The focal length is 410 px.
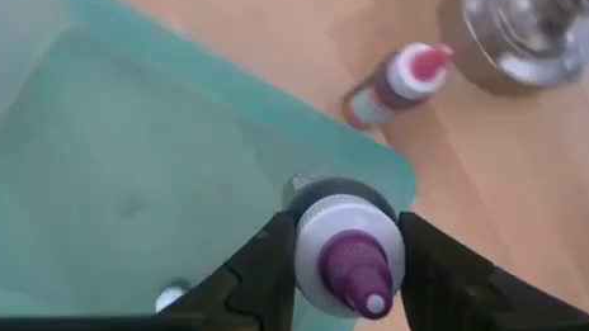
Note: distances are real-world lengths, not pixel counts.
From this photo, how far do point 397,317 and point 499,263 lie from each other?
0.10m

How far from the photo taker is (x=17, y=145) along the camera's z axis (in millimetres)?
268

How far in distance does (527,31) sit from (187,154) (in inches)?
10.42

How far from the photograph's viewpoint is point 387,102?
24.3cm

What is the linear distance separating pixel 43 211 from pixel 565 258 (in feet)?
1.29

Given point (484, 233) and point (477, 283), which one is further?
point (484, 233)

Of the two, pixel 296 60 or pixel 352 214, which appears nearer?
pixel 352 214

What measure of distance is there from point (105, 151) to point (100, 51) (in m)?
0.07

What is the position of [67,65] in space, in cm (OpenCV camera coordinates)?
(-15.0, -6.7, 27.9)

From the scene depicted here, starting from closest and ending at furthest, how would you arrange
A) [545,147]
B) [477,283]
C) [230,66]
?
[477,283] < [230,66] < [545,147]

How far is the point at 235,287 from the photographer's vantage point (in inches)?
2.59

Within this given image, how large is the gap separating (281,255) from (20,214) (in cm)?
25.2

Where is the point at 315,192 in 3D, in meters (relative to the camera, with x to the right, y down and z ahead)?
(0.006, 0.007, 0.110)

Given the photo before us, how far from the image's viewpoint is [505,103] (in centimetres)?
33.5

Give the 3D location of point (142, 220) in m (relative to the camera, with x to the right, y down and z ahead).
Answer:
(-0.100, 0.036, 0.277)

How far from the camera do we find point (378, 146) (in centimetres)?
31.1

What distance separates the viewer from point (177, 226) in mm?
280

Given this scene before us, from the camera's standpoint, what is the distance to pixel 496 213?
32.4cm

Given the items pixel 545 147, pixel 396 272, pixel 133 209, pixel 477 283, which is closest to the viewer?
pixel 477 283

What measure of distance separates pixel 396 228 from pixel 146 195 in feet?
0.73

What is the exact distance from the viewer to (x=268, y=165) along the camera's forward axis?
295mm

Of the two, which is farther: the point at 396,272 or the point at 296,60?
the point at 296,60

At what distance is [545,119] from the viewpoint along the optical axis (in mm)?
341
